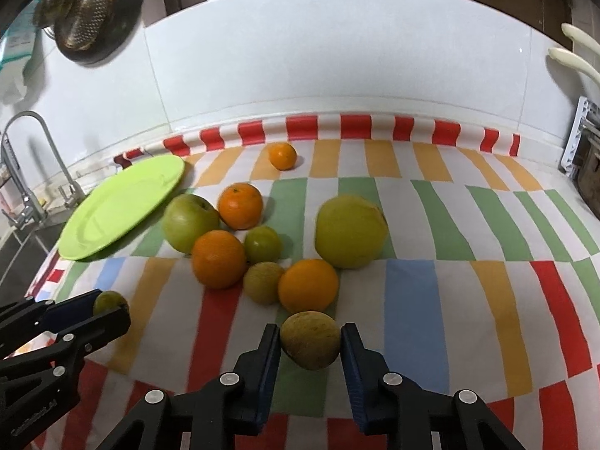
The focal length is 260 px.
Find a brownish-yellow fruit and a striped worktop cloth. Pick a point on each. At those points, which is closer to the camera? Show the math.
Brownish-yellow fruit: at (311, 340), depth ≈ 10.7 cm
Striped worktop cloth: at (410, 300), depth ≈ 15.9 cm
Depths: 10.7 < 15.9
Closer: brownish-yellow fruit
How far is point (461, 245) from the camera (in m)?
0.186
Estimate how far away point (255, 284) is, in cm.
15.5
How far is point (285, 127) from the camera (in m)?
0.322
